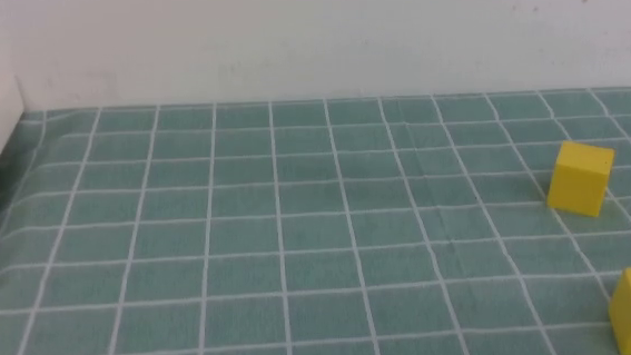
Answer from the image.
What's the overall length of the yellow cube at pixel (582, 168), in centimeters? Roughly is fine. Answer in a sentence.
The overall length of the yellow cube at pixel (582, 168) works out to 5 cm.

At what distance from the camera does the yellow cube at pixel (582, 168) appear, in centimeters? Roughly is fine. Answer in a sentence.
In this image, the depth of the yellow cube at pixel (582, 168) is roughly 47 cm.

